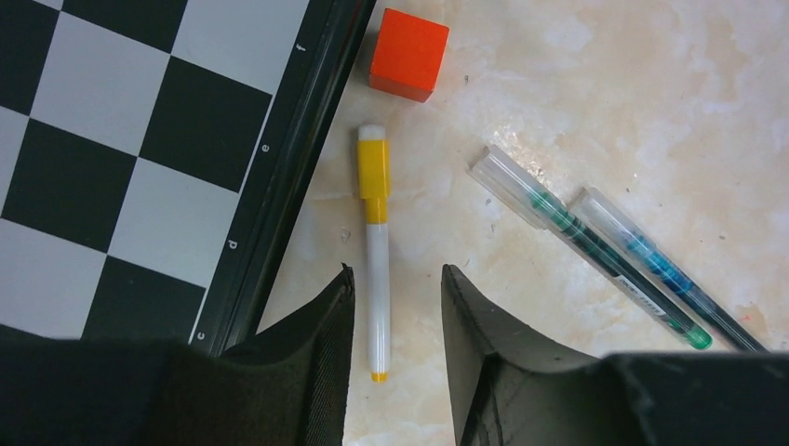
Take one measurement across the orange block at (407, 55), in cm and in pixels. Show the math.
Physical size ≈ 2.4 cm
Edge pixels: (376, 47), (440, 64)
Size in pixels = √((440 − 376)² + (64 − 47)²) = 66 px
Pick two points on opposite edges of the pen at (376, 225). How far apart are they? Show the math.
Physical size ≈ 11.2 cm
Edge pixels: (371, 124), (386, 378)
Size in pixels = √((386 − 371)² + (378 − 124)²) = 254 px
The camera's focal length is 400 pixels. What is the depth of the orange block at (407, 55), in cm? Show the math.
Depth = focal length × physical size / size in pixels = 400 × 2.4 / 66 = 14.5 cm
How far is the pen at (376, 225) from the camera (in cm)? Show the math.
Depth = focal length × physical size / size in pixels = 400 × 11.2 / 254 = 17.6 cm
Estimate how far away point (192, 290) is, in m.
0.141
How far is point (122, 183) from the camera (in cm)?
13.4
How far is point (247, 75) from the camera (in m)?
0.133
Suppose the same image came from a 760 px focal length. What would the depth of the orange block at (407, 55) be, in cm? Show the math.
Depth = focal length × physical size / size in pixels = 760 × 2.4 / 66 = 27.6 cm
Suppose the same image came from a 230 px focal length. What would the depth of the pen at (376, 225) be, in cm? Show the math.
Depth = focal length × physical size / size in pixels = 230 × 11.2 / 254 = 10.1 cm
